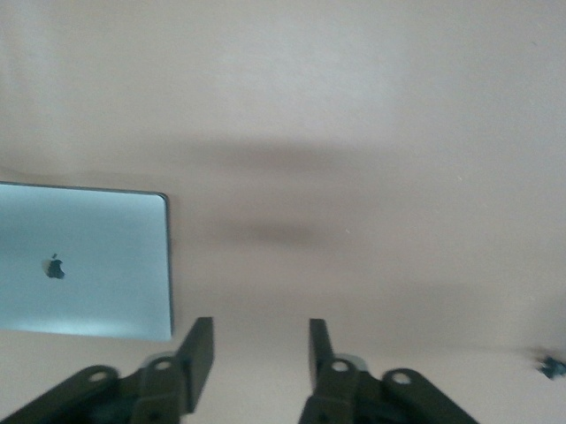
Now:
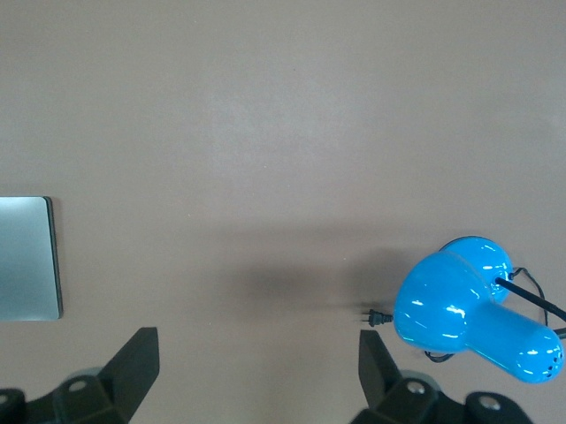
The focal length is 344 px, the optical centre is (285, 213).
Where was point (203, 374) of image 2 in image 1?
hidden
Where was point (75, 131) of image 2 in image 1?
[209, 106]
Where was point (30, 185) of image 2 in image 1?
[143, 175]
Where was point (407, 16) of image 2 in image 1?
out of view
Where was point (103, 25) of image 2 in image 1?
out of view
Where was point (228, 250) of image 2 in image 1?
[390, 275]
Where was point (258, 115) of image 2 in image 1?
[468, 106]
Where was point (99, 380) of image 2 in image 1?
on the gripper
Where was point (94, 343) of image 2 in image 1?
hidden
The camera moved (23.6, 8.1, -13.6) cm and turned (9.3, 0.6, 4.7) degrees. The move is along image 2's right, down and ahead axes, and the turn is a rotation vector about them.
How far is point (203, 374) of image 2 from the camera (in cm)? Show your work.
Match in image 1: hidden, so can't triangulate
Depth ≈ 59.8 cm
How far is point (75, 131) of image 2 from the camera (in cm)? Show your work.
Match in image 1: (209, 106)
Lens distortion: small
Without the rotation = (209, 106) rotated by (-9.3, -0.6, -4.7) degrees = (202, 171)
Shift in x = 202 - 75 = 127 px
Pixels from centre = 202 - 285 = -83 px
Depth = (focal length * move right - pixels from centre * move ahead) / shift = (344 * 23.6 - (-83) * (-13.6)) / 127 = (8118.4 - 1128.8) / 127 = 6989.6 / 127 = 55.0 cm
